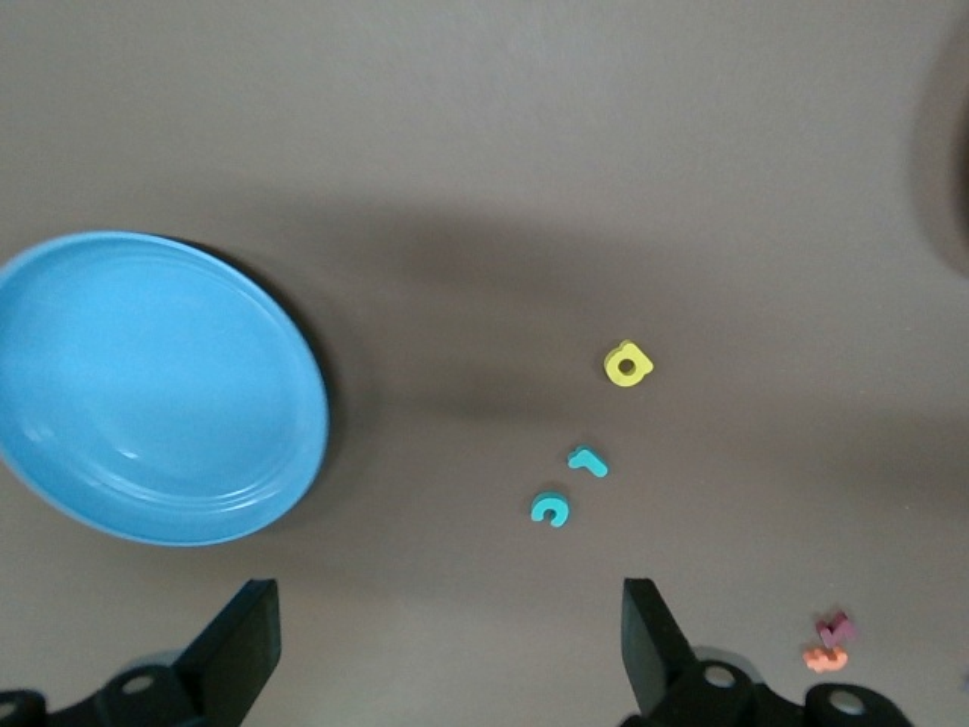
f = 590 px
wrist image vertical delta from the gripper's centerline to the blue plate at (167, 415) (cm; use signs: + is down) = -1.7
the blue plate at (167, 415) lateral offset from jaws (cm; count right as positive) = -18.9
